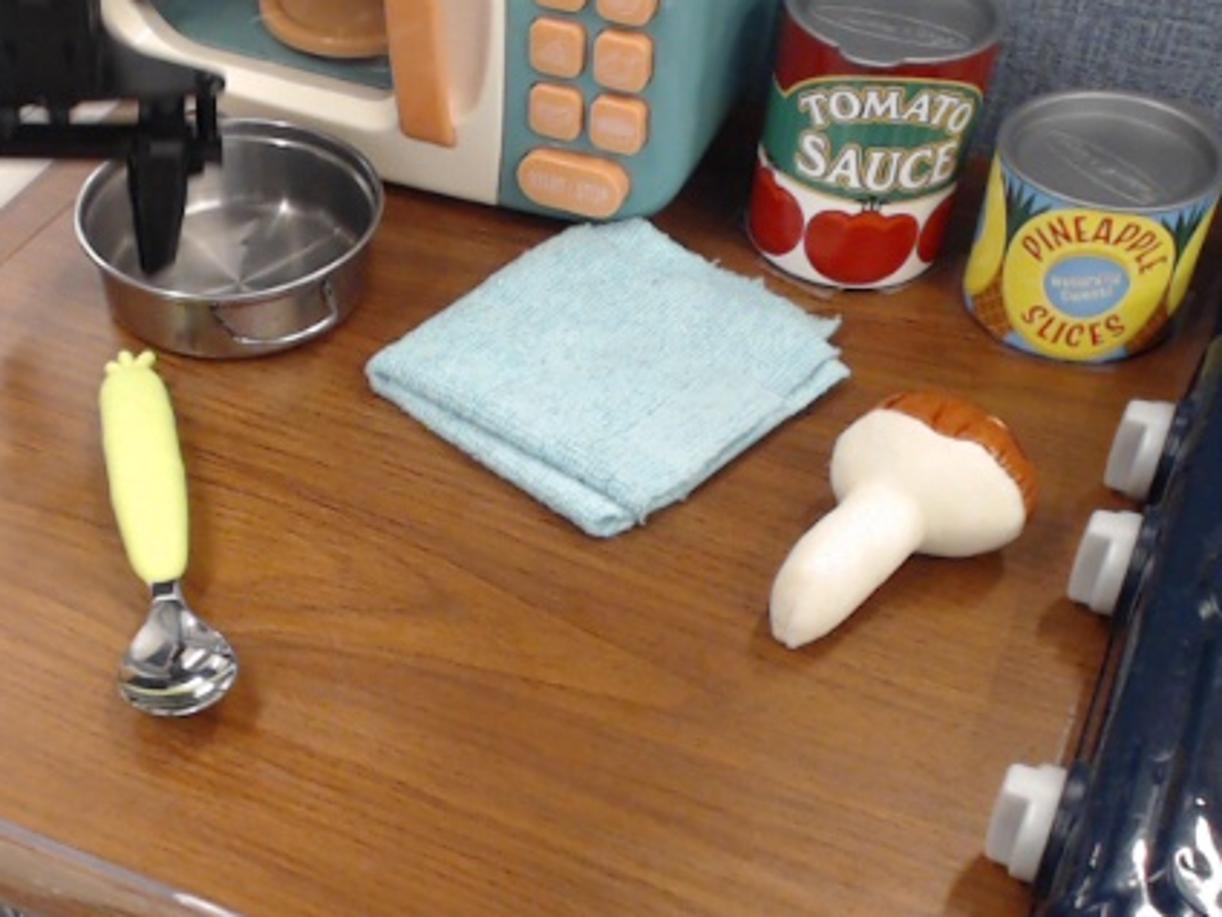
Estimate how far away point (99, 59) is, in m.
0.527
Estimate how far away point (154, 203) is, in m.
0.540
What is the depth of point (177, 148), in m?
0.527
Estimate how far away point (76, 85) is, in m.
0.509
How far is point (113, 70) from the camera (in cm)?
52.4
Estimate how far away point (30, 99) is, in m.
0.511
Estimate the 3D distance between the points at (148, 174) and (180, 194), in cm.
1.2
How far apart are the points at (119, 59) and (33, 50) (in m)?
0.035
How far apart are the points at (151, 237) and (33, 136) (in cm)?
4.7
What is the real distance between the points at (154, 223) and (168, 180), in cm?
1.8
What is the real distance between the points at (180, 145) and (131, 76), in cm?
2.4
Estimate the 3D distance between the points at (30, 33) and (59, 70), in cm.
1.4
